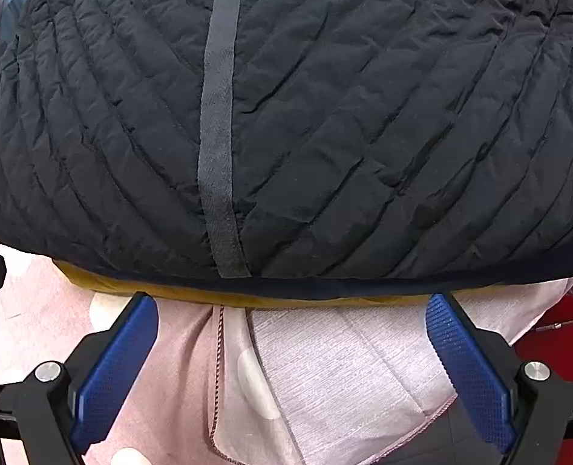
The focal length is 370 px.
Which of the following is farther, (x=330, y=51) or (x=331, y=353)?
(x=331, y=353)

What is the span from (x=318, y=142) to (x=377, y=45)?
6.1cm

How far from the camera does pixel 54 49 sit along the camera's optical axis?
0.224m

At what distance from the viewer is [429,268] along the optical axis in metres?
0.194

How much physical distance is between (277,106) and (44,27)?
25.0 centimetres

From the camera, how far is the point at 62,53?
21.8 centimetres

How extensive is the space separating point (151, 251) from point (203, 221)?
4.1 centimetres

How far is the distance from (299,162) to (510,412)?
0.452 feet

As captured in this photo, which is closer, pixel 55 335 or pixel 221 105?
pixel 221 105

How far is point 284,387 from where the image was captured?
0.350 meters

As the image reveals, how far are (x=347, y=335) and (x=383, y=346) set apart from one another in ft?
0.124

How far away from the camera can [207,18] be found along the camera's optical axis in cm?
18.9

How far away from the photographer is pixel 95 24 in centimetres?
22.0

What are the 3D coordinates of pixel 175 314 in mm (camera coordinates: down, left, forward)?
(87, 117, 376)

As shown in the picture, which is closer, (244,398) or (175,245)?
(175,245)

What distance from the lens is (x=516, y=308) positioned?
0.360 metres

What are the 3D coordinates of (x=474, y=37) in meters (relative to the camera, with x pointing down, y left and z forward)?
(-0.109, -0.107, 0.171)

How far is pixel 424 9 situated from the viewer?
0.561 ft

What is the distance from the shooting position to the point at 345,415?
34.2 centimetres

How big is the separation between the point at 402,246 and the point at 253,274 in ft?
0.280

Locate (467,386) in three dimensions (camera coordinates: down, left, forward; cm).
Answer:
(4.5, -5.0, 9.0)
